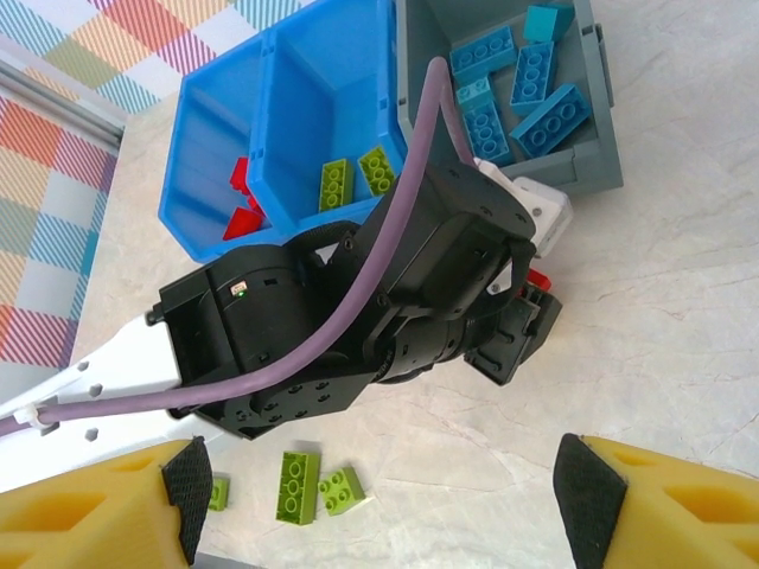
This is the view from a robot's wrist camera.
How wide is the long blue lego near 536,64, for grasping purposes? [centimetres] Digits only. Answer: 3.7
How wide is the blue brick near 565,109, for grasping purposes? [centimetres] Digits only. Answer: 3.6
